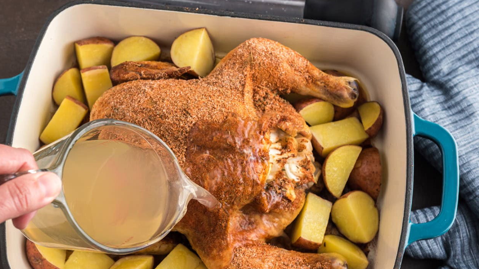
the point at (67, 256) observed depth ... 21 inches
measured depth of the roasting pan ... 22 inches
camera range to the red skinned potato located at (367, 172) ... 21 inches
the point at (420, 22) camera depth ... 23 inches
